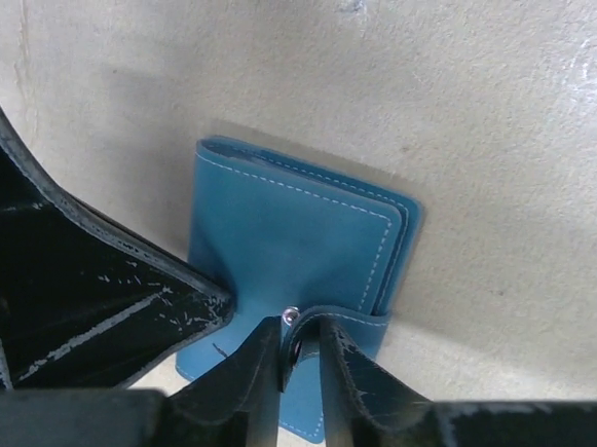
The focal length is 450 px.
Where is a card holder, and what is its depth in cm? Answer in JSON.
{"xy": [302, 238], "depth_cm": 14.7}
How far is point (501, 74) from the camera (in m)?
0.123
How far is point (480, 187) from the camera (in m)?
0.136
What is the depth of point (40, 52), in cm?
17.5
